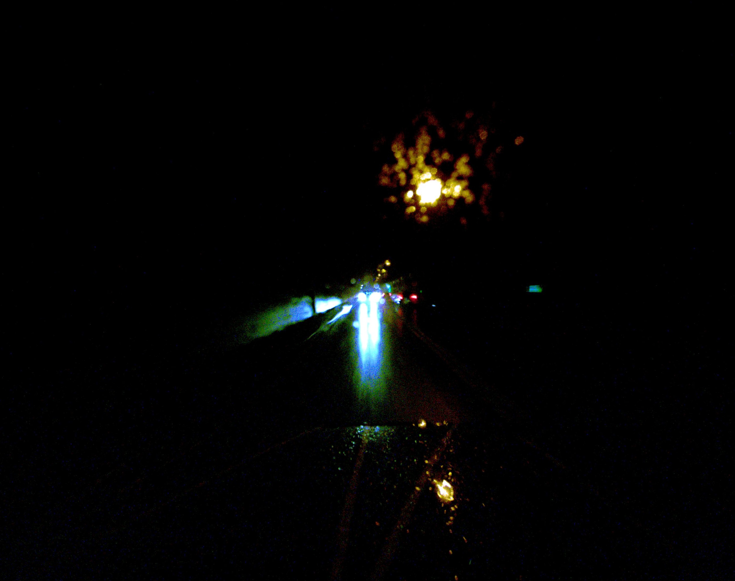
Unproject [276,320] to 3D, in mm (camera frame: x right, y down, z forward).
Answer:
(-3358, 981, 9331)

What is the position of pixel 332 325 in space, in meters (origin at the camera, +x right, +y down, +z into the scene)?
(-1.83, 1.60, 13.07)

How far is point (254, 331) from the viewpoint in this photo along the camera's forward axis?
7.52 metres

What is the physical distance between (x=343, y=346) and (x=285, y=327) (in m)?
3.29

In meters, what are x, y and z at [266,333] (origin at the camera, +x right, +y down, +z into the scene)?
(-3.30, 1.30, 8.33)

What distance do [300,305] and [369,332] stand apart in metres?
4.60

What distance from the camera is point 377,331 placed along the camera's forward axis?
10314mm

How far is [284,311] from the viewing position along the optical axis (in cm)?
1038

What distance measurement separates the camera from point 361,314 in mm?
18600

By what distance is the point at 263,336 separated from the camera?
791 centimetres

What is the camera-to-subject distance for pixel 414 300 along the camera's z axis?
22.6m

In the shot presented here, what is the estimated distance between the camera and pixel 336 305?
24695 millimetres

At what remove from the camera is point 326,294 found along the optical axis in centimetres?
2053

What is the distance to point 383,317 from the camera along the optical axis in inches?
630
